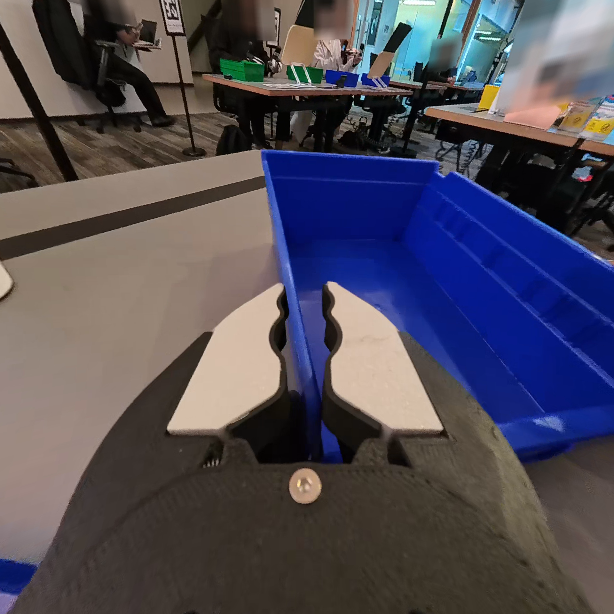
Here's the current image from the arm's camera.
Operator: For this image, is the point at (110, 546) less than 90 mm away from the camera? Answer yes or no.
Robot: Yes
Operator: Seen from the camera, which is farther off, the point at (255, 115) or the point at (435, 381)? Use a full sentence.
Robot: In this photo, of the point at (255, 115) and the point at (435, 381), the more distant one is the point at (255, 115).
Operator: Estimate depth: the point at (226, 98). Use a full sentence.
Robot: Seen from the camera, the point at (226, 98) lies at a depth of 2438 mm.
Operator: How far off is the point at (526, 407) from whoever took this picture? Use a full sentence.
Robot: Seen from the camera, the point at (526, 407) lies at a depth of 196 mm.
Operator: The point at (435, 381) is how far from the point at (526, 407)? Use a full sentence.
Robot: Measured in 3D, the distance from the point at (526, 407) to the point at (435, 381) is 187 mm.
